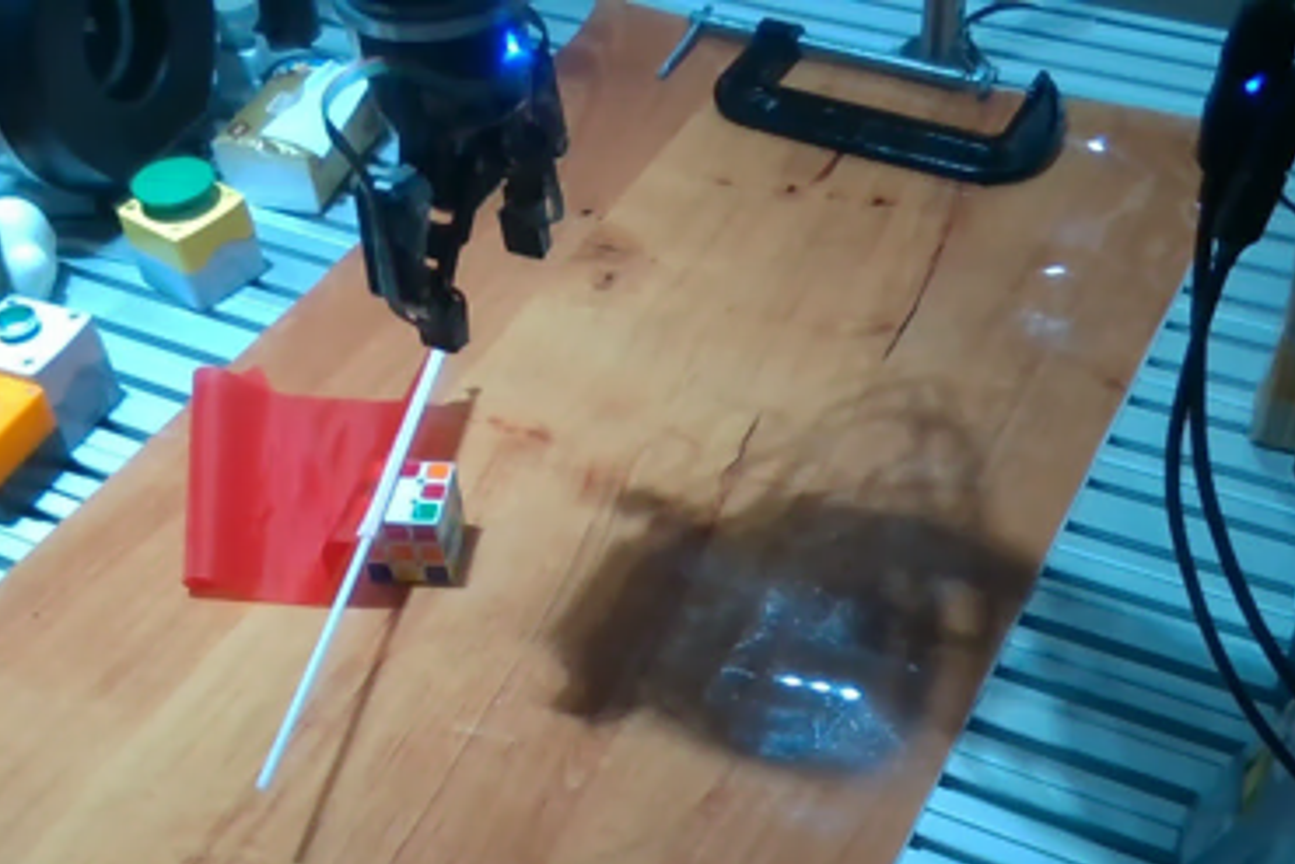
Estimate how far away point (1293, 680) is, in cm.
72.2
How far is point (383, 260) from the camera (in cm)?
75.9
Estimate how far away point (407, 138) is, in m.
0.735
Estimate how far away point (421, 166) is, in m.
0.746
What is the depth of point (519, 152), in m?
0.792
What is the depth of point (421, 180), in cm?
74.5
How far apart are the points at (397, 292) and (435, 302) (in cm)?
2.7
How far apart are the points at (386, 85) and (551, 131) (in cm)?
12.1
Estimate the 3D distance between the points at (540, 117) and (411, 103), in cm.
11.2
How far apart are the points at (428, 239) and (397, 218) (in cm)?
4.2
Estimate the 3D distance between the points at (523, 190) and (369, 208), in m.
0.125
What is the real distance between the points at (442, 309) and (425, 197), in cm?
5.4
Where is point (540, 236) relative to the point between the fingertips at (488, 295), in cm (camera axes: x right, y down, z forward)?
2.6, -3.4, 1.2
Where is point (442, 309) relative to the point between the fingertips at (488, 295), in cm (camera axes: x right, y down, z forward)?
-1.6, 1.7, -5.1
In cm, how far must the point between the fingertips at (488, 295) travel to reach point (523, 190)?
5.7
